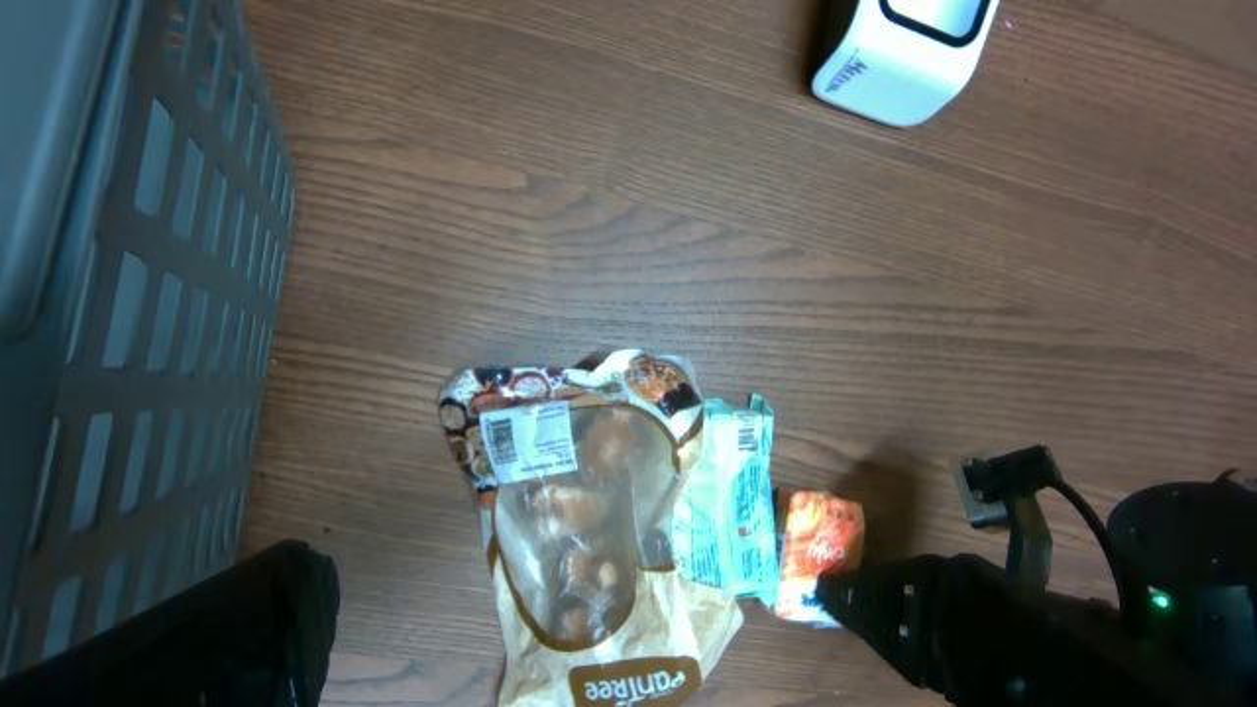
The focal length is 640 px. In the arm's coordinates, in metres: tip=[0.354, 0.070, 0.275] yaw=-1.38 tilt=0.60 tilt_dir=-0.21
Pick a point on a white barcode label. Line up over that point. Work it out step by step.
White barcode label: at (531, 448)
Where the gripper would land: (505, 460)
Gap right in the picture ≈ 0.013 m
Gap up in the picture ≈ 0.007 m
Picture right, in the arm's axes = (cos(yaw), sin(yaw)) = (cos(-1.38), sin(-1.38)) = (0.190, -0.982)
Picture up, in the arm's axes = (-sin(yaw), cos(yaw)) = (0.982, 0.190)
Move = gap right × picture right + gap up × picture up = 0.013 × (0.190, -0.982) + 0.007 × (0.982, 0.190) = (0.009, -0.011) m
New position = tip + move = (0.354, 0.070) + (0.009, -0.011) = (0.363, 0.059) m
Distance to move = √(0.009² + (-0.011)²) = 0.014 m
Lined up already (within 0.02 m)? 0.014 < 0.02, so yes
